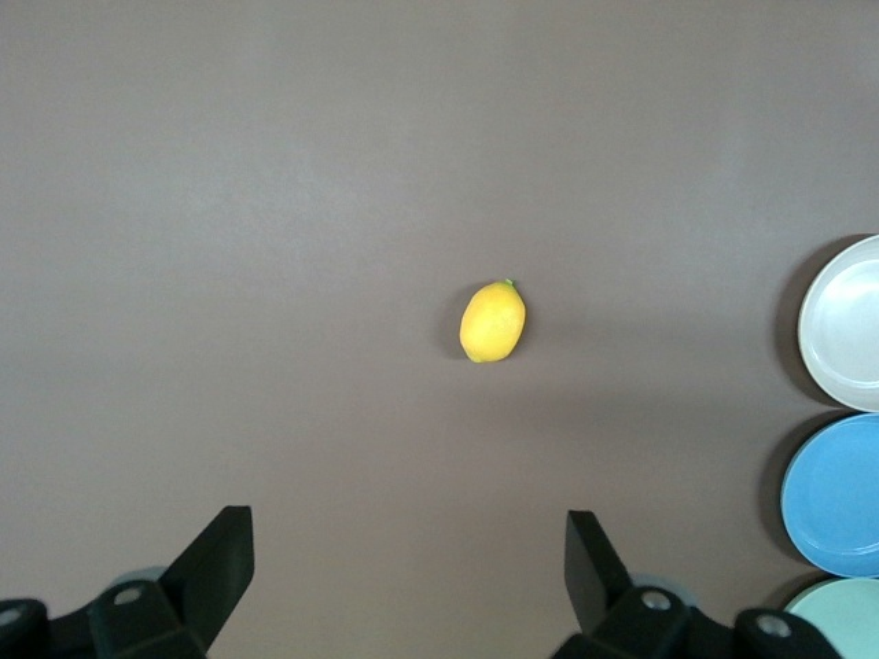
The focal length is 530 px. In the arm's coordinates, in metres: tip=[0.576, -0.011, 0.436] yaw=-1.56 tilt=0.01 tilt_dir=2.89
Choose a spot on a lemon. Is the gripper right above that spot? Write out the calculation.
Lemon: pixel (492, 321)
Going straight down, the gripper lands at: (436, 350)
Error right in the image ≈ 0.058 m
Error up in the image ≈ 0.035 m
Image right, in the arm's axes = (cos(yaw), sin(yaw)) = (cos(-1.56), sin(-1.56)) = (0.011, -1.000)
Image up, in the arm's axes = (-sin(yaw), cos(yaw)) = (1.000, 0.011)
Move = error right × image right + error up × image up = 0.058 × (0.011, -1.000) + 0.035 × (1.000, 0.011) = (0.036, -0.058) m
New position = tip + move = (0.576, -0.011) + (0.036, -0.058) = (0.612, -0.069) m
Length of the move = √(0.036² + (-0.058)²) = 0.068 m
Lined up (within 0.02 m)? 0.068 ≥ 0.02, so no
